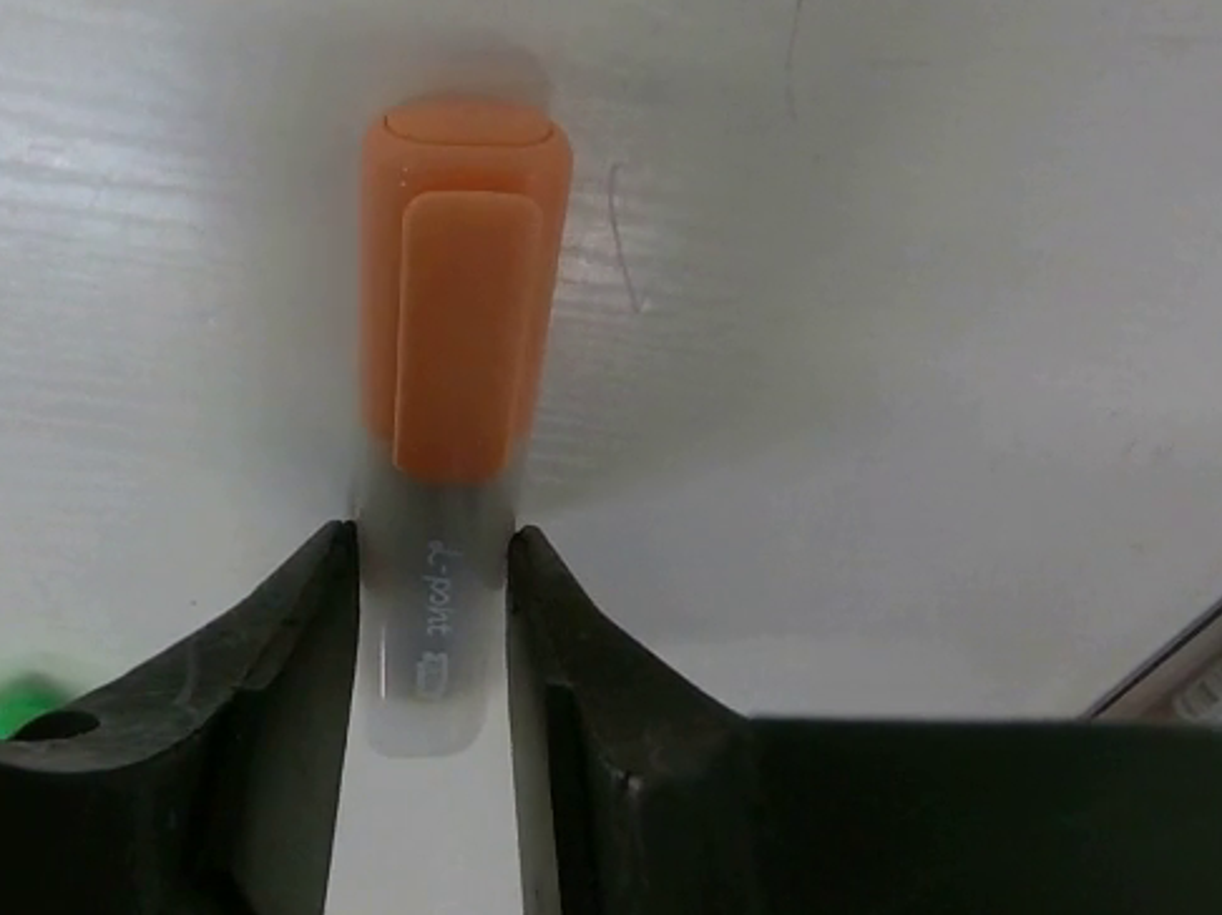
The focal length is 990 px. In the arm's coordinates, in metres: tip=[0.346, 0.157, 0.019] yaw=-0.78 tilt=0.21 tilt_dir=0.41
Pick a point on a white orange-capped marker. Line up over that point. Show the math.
White orange-capped marker: pixel (466, 177)
Where the gripper would land: (431, 546)
Offset right in the image ≈ 0.005 m
Offset up in the image ≈ 0.063 m
Image right, in the arm's axes = (cos(yaw), sin(yaw)) = (cos(-0.78), sin(-0.78)) = (0.711, -0.703)
Image up, in the arm's axes = (-sin(yaw), cos(yaw)) = (0.703, 0.711)
Move = offset right * image right + offset up * image up = 0.005 * (0.711, -0.703) + 0.063 * (0.703, 0.711) = (0.048, 0.041) m
Goal = tip + move = (0.346, 0.157) + (0.048, 0.041) = (0.394, 0.198) m
Length of the move = sqrt(0.048^2 + 0.041^2) = 0.063 m
Lined up before moving (within 0.02 m)? 0.063 >= 0.02, so no
